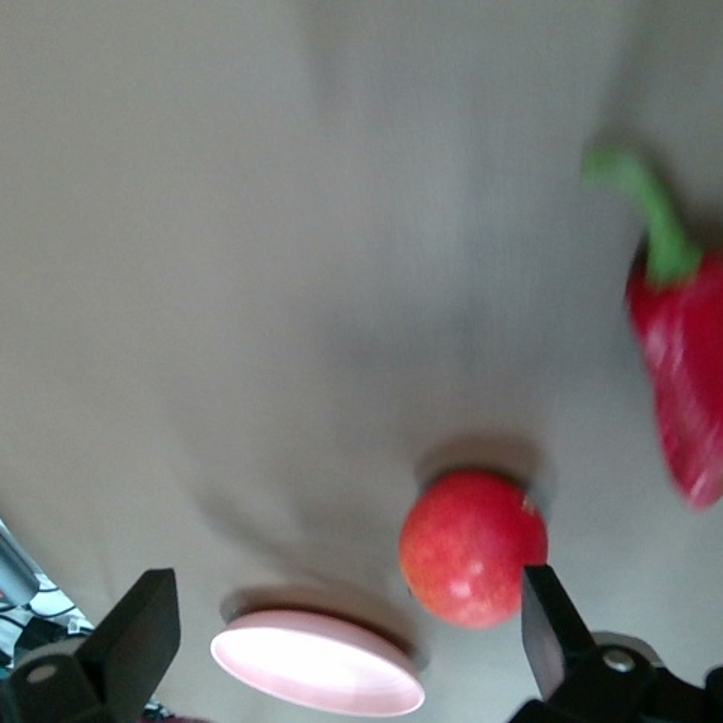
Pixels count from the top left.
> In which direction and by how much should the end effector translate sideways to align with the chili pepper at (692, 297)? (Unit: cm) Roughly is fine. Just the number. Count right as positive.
11
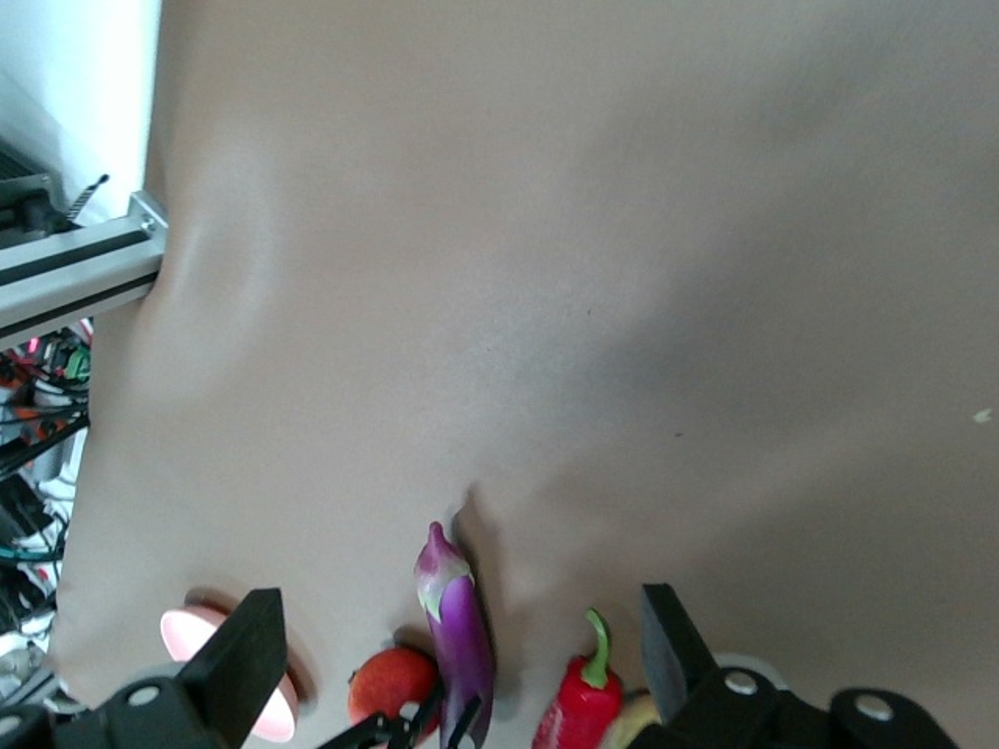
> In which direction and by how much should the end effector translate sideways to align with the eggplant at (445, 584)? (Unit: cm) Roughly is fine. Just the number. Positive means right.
-3
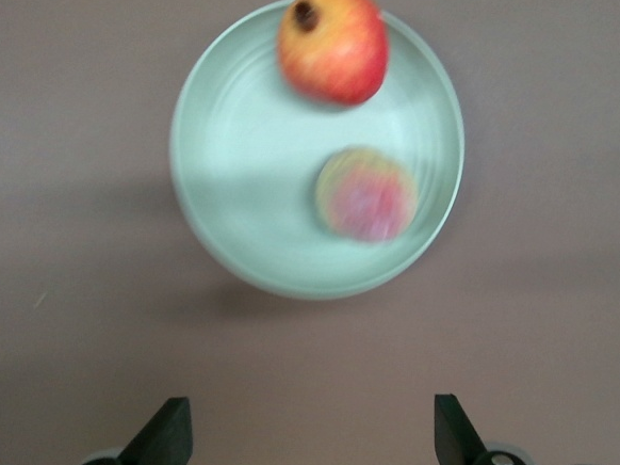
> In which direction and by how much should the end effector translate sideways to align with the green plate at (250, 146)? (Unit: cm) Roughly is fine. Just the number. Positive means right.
-6
